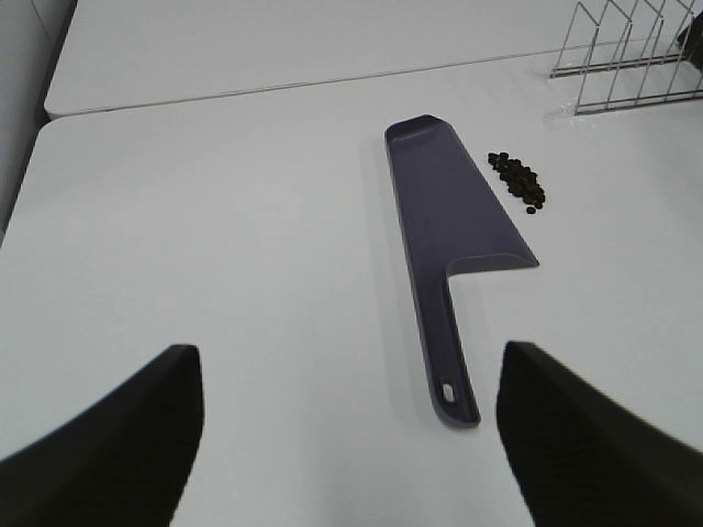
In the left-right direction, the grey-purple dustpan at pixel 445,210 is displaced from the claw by 10.1 centimetres to the right.
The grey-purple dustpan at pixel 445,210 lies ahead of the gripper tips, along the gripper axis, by 41.0 centimetres.
